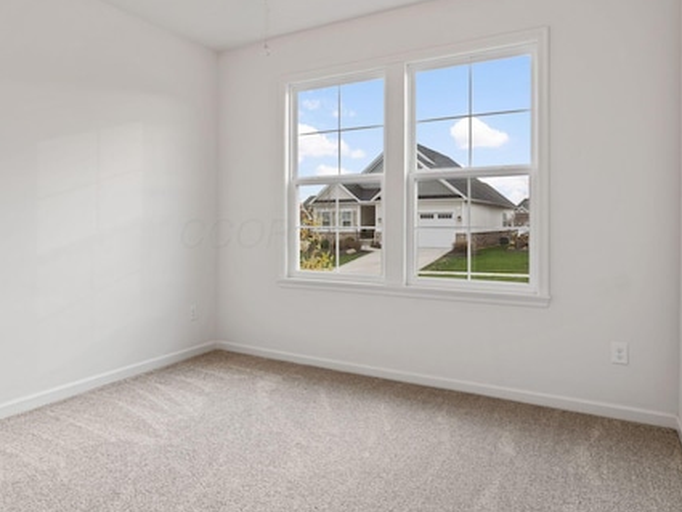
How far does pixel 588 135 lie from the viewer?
331 cm

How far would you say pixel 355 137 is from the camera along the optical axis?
413 centimetres

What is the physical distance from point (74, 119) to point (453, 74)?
258 centimetres

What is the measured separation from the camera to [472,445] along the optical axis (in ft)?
9.40

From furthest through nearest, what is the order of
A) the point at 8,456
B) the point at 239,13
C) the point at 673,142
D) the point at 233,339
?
the point at 233,339 > the point at 239,13 > the point at 673,142 > the point at 8,456

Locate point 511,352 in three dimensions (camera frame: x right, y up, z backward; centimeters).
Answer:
(107, -61, -359)

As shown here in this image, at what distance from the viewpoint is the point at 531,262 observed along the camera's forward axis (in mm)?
3585

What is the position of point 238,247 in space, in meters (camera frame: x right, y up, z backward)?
(-0.90, 0.07, -4.53)

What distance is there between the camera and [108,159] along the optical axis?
3512 millimetres

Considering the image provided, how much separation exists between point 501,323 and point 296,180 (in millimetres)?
1900

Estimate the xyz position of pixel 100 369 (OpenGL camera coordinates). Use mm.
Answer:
(-1665, -787, -3541)

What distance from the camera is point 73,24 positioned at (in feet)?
10.5

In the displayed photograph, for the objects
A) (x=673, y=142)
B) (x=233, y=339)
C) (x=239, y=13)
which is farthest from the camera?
(x=233, y=339)

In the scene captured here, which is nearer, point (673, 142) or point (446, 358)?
point (673, 142)

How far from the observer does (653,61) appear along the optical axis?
123 inches

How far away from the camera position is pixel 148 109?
12.5 ft

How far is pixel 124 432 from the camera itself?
281 cm

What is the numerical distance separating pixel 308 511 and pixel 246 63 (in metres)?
3.55

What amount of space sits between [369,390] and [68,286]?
6.94 feet

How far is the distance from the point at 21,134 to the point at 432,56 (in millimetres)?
2711

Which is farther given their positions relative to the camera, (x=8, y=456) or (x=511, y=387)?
(x=511, y=387)

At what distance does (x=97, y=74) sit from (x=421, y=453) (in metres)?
3.07

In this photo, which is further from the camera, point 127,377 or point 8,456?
point 127,377
